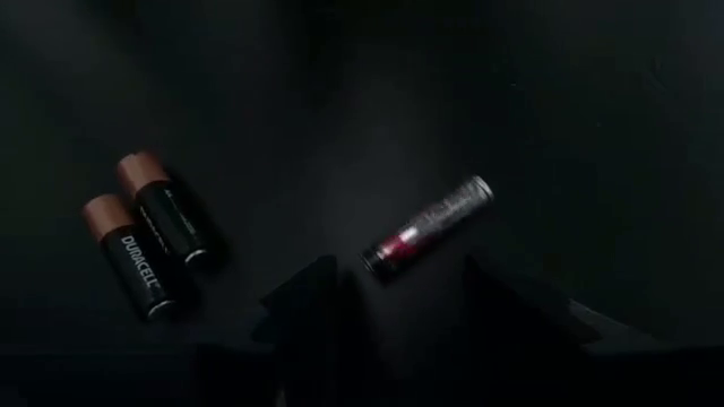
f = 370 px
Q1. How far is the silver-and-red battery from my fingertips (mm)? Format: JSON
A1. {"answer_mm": 15}

